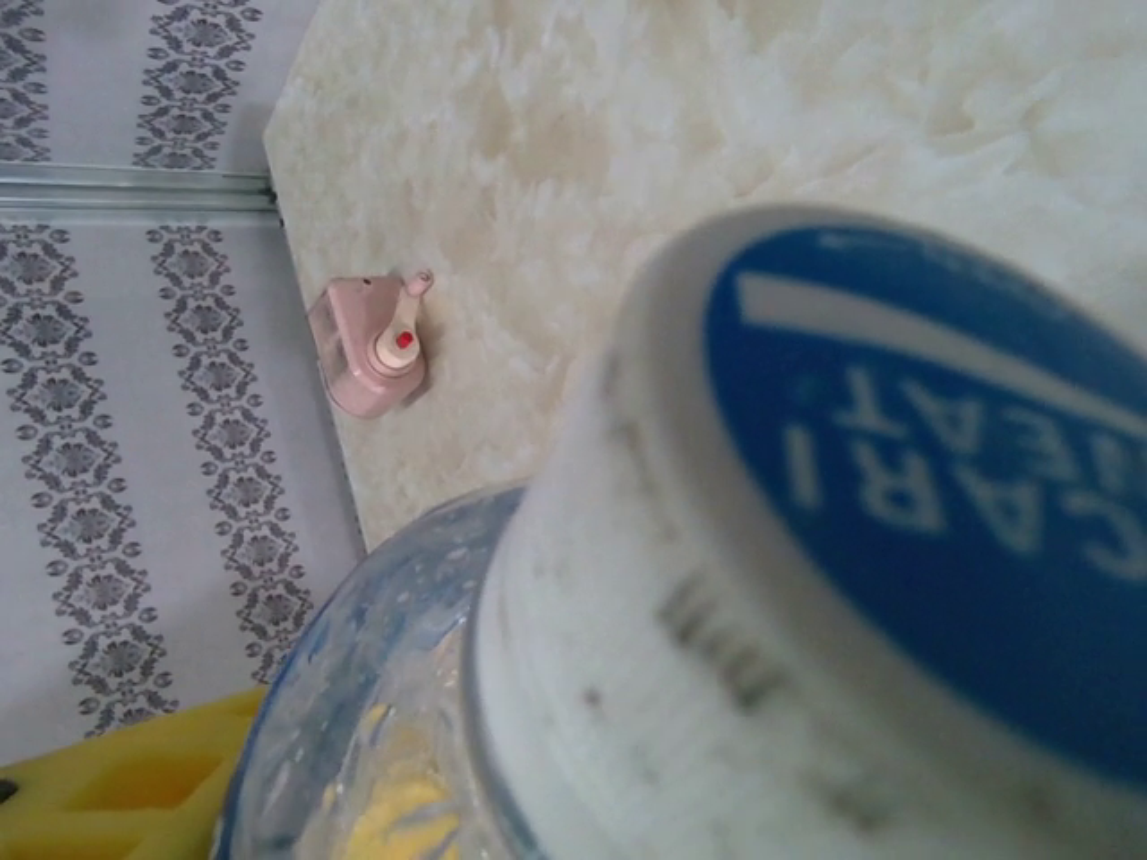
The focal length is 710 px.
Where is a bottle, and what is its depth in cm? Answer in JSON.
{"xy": [364, 318], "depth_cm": 46.7}
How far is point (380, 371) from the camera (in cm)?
46.3
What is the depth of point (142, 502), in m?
0.640
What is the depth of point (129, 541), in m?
0.628
